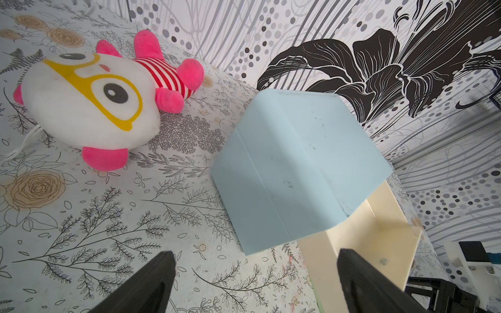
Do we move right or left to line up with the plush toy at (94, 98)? Left.
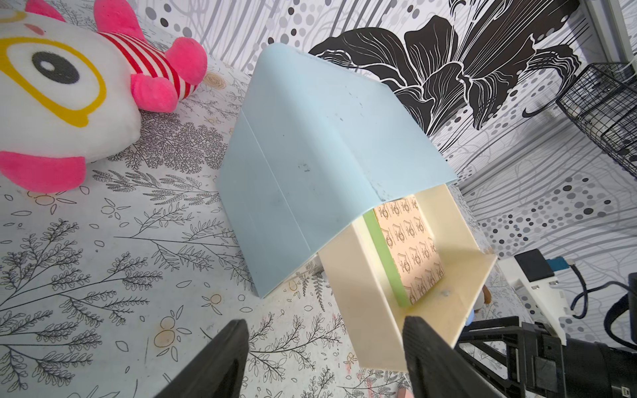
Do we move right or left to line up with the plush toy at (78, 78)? Left.
